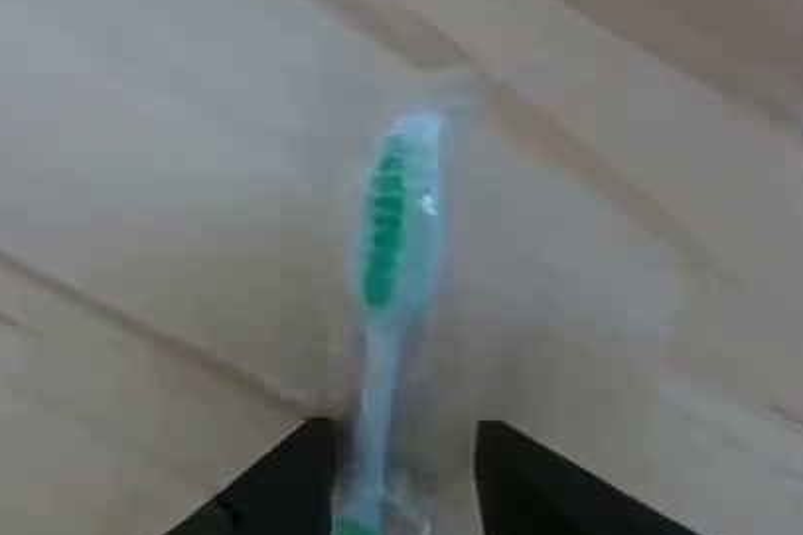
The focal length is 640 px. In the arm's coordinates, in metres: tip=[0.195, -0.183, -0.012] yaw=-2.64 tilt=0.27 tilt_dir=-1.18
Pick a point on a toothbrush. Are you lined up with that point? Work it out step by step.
Toothbrush: at (393, 263)
Where the gripper would land: (405, 444)
Gap right in the picture ~ -0.002 m
Gap up in the picture ~ 0.030 m
Picture right, in the arm's axes = (cos(yaw), sin(yaw)) = (cos(-2.64), sin(-2.64)) = (-0.877, -0.481)
Picture up, in the arm's axes = (-sin(yaw), cos(yaw)) = (0.481, -0.877)
Move = gap right * picture right + gap up * picture up = -0.002 * (-0.877, -0.481) + 0.030 * (0.481, -0.877) = (0.016, -0.025) m
Target = tip + move = (0.195, -0.183) + (0.016, -0.025) = (0.211, -0.208) m
Distance to move = sqrt(0.016**2 + (-0.025)**2) = 0.030 m
Lined up (within 0.02 m)? 0.030 >= 0.02, so no
